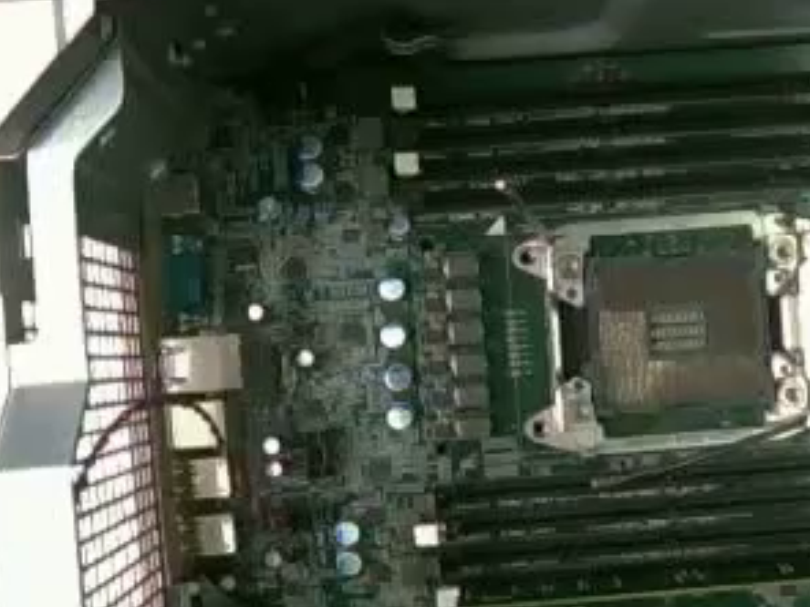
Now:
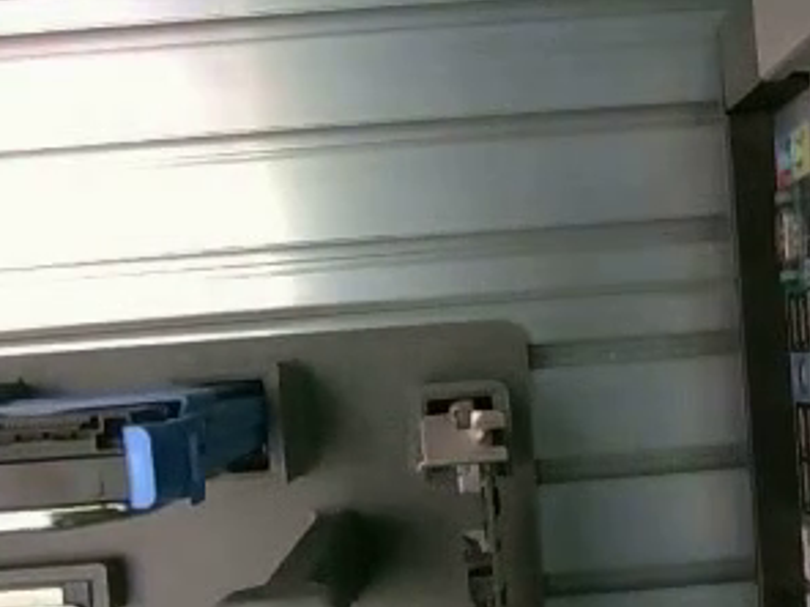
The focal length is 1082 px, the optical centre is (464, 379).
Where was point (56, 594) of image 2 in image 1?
out of view
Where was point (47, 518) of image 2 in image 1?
out of view
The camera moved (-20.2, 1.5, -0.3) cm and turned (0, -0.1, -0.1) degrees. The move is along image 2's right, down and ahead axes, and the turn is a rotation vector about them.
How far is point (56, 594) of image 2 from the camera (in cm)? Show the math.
In image 1: out of view, so can't triangulate
Depth ≈ 35.3 cm
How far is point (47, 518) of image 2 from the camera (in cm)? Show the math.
In image 1: out of view, so can't triangulate
Depth ≈ 21.9 cm
